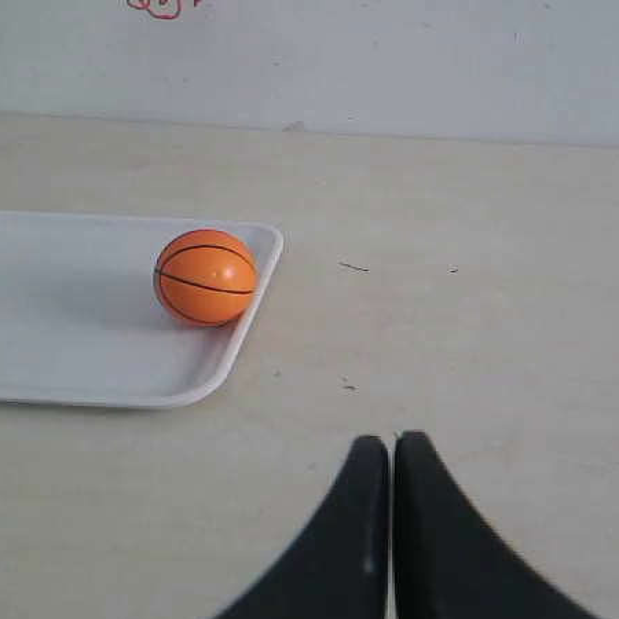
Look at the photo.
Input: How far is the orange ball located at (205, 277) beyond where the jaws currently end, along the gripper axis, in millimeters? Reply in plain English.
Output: Counting only the direction the gripper points, the orange ball located at (205, 277) is ahead of the jaw tips by 272 mm.
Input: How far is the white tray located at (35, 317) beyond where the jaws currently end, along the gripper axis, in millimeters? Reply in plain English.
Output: Counting only the direction the gripper points, the white tray located at (35, 317) is ahead of the jaw tips by 310 mm.
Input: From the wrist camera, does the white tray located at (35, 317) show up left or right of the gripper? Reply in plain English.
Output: For alignment with the white tray located at (35, 317), the direction of travel is left.
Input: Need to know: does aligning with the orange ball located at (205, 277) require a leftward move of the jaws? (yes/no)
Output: Yes.
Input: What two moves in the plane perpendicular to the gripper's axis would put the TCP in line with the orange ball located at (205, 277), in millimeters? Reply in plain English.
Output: The alignment correction needed for the orange ball located at (205, 277) in the gripper's frame is 103 mm to the left and 51 mm down.
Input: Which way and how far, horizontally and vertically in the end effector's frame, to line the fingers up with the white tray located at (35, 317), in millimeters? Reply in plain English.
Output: To line the gripper up with the white tray located at (35, 317) in its own frame, it should move 224 mm to the left and 89 mm down.
